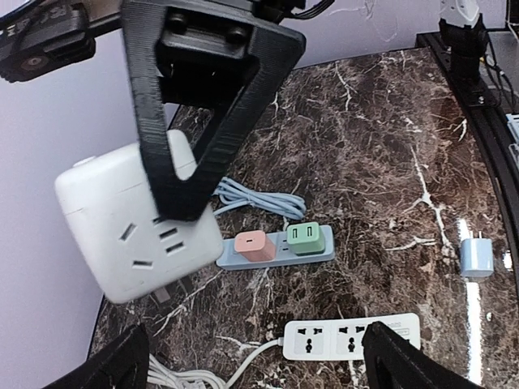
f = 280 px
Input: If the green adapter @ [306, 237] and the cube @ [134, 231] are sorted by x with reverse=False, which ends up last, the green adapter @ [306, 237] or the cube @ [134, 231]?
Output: the green adapter
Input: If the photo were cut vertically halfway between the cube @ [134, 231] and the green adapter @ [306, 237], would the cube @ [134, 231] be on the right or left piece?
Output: left
